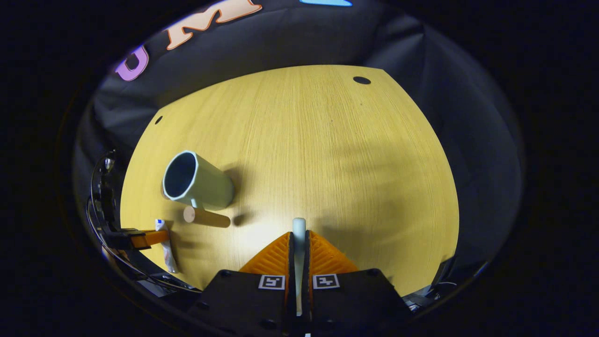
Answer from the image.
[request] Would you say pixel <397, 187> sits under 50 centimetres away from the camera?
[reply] yes
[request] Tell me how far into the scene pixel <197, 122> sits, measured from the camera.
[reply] approximately 34.4 centimetres
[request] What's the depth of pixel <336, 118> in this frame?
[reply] approximately 28.3 centimetres
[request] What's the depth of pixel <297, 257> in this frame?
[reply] approximately 11.5 centimetres
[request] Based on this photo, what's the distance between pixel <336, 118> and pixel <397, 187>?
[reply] approximately 19.1 centimetres
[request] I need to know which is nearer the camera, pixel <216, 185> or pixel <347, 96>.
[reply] pixel <216, 185>
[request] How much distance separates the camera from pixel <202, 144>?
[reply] approximately 30.4 centimetres
